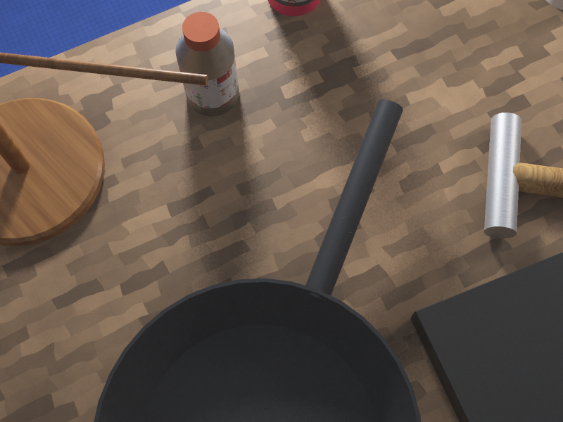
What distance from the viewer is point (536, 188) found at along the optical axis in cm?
63.3

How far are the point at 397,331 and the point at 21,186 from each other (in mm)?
347

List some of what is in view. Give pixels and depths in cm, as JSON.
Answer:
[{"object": "hammer", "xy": [512, 177], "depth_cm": 62.9}, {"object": "bottle", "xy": [209, 59], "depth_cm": 61.2}]

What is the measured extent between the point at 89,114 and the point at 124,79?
0.048 m

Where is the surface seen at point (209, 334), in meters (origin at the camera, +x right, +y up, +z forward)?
(-0.059, -0.101, 0.599)

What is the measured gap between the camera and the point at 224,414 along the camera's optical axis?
22.70 inches

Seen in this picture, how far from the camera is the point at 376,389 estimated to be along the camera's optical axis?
0.572 m

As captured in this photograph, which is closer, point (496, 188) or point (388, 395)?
point (388, 395)

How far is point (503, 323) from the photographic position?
1.907 ft

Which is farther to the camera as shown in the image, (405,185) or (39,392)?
(405,185)

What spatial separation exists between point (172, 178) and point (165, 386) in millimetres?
185

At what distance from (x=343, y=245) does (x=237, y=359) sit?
0.125 metres

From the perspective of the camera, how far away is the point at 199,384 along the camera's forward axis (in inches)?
23.06

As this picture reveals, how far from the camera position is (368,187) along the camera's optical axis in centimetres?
59.1

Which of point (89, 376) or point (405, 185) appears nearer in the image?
point (89, 376)

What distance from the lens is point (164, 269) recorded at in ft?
2.059

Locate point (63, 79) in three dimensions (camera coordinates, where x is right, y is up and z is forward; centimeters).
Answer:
(-20.8, 12.5, 70.1)

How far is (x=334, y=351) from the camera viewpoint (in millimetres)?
595
